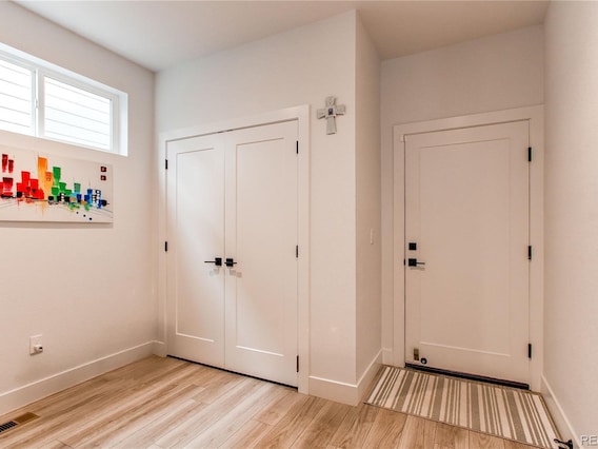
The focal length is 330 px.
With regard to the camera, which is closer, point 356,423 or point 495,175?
point 356,423

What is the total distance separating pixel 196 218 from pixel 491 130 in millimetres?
2657

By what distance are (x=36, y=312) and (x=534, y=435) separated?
3433mm

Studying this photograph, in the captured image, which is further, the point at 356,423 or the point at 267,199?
the point at 267,199

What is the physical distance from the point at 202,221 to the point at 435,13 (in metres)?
2.50

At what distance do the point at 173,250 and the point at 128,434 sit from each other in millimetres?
1599

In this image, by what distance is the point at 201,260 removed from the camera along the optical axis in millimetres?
3073

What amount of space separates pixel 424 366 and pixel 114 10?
3.71 meters

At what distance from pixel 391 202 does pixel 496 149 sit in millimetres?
939

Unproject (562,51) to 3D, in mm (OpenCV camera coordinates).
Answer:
(1607, -1053, 1942)

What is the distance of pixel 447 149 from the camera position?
2.78m

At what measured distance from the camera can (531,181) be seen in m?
2.48

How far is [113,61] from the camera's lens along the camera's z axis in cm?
301

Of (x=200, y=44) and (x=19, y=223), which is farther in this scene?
(x=200, y=44)

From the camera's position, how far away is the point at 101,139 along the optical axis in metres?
3.07

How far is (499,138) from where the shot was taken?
259 cm

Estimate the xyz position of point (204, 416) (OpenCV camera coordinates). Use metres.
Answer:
(-0.62, 1.28, 2.22)

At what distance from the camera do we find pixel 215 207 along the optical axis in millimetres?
2981

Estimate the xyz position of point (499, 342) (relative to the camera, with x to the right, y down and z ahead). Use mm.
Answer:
(1621, 948, 2593)

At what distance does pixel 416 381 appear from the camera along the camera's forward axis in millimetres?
2651

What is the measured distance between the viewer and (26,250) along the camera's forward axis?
2.43 metres
